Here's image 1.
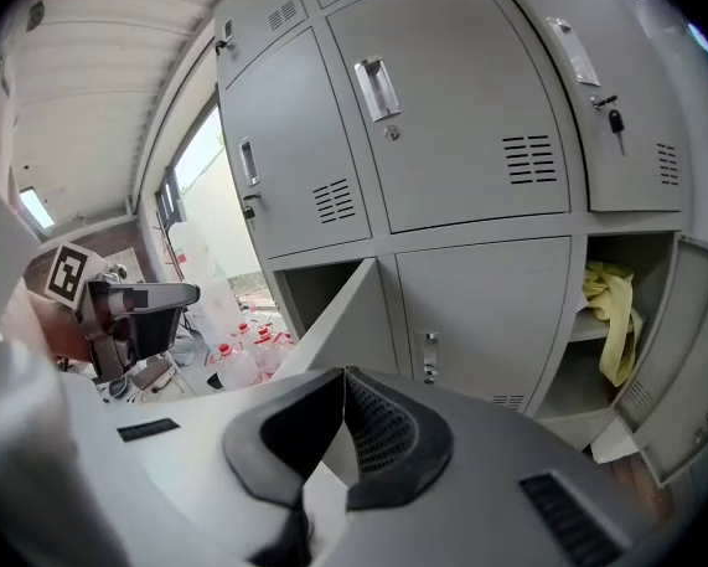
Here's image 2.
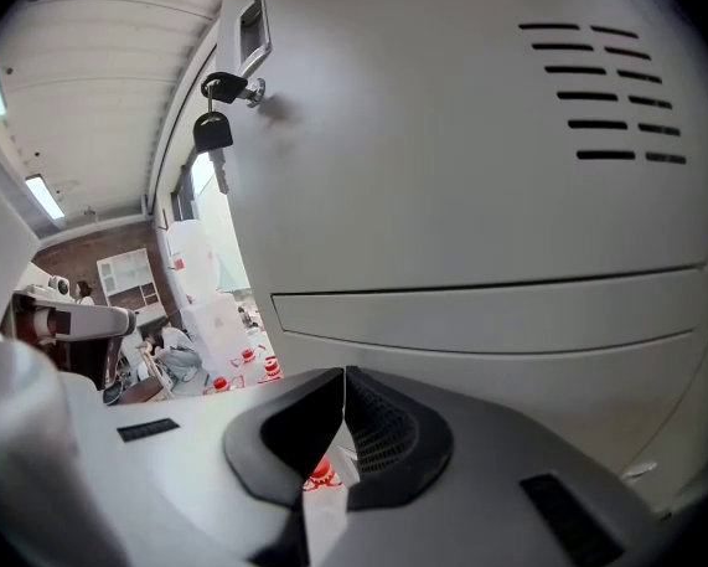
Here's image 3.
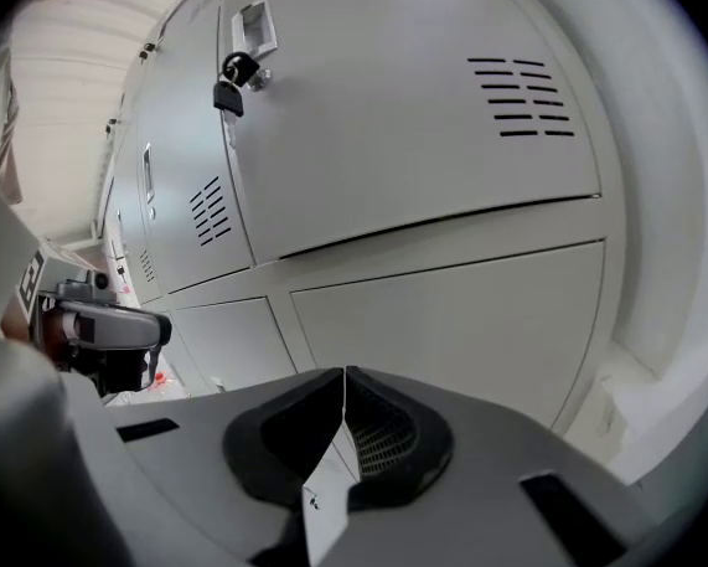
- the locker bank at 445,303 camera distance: 12.3 centimetres
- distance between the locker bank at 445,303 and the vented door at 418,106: 12.5 centimetres
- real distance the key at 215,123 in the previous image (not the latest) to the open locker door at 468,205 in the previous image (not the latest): 13.6 centimetres
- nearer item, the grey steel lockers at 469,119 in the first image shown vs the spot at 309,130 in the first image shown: the grey steel lockers at 469,119 in the first image shown
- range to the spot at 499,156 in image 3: 7.8 centimetres
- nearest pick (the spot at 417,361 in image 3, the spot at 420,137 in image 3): the spot at 420,137 in image 3
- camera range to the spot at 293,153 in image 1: 27.5 centimetres
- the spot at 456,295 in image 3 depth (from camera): 11.9 centimetres
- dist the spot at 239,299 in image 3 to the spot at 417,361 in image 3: 18.6 centimetres
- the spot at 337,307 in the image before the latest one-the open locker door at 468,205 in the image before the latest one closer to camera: the open locker door at 468,205 in the image before the latest one
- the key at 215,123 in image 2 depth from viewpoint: 7.0 centimetres
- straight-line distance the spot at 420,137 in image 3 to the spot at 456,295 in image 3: 10.1 centimetres
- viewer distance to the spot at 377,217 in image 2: 7.5 centimetres
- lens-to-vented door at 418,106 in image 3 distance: 7.9 centimetres
